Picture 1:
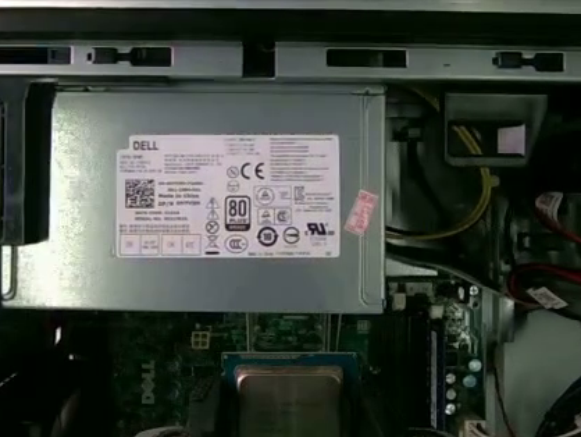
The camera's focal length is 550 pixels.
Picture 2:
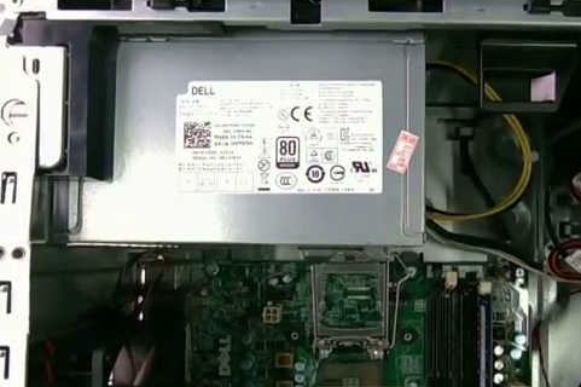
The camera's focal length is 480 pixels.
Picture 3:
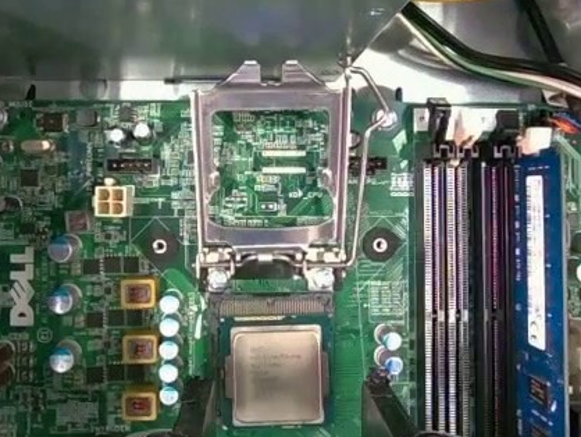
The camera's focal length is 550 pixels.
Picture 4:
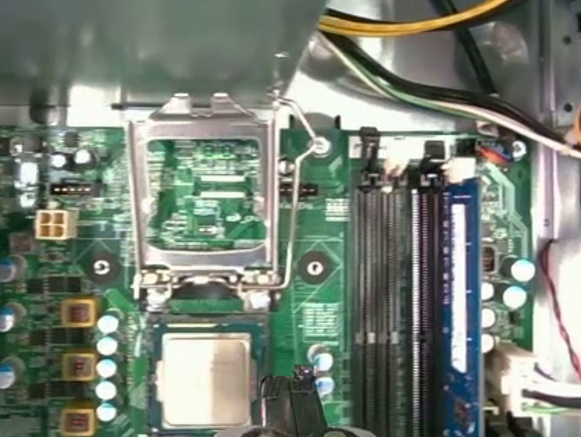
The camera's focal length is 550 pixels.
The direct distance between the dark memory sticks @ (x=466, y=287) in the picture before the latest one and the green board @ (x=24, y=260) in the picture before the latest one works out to 151 mm.
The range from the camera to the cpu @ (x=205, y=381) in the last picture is 189 mm.
